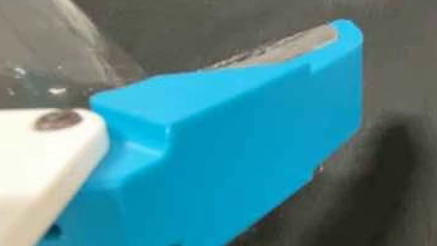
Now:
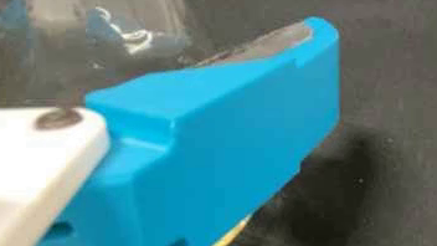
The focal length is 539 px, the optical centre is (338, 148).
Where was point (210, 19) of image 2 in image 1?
[172, 32]
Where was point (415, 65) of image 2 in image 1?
[380, 46]
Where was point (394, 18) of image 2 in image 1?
[357, 2]
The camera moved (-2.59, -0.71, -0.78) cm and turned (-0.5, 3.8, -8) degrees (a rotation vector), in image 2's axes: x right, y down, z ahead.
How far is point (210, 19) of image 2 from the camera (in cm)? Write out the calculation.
Match in image 1: (172, 32)
Lens distortion: small
Without the rotation = (172, 32) rotated by (0.5, -3.8, 8) degrees = (150, -1)
Shift in x = 150 - 210 = -60 px
Pixels from centre = 150 - 338 = -188 px
Depth = (focal length · move right - pixels from centre · move ahead) / shift = (539 · (-2.59) - (-188) · (-0.78)) / (-60) = (-1396.01 - 146.64) / (-60) = -1542.65 / (-60) = 25.7 cm
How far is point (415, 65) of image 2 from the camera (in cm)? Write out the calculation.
Match in image 1: (380, 46)
Lens distortion: small
Without the rotation = (380, 46) rotated by (0.5, -3.8, 8) degrees = (358, 46)
Shift in x = 358 - 415 = -57 px
Pixels from centre = 358 - 338 = 20 px
Depth = (focal length · move right - pixels from centre · move ahead) / shift = (539 · (-2.59) - 20 · (-0.78)) / (-57) = (-1396.01 - (-15.6)) / (-57) = -1380.41 / (-57) = 24.2 cm
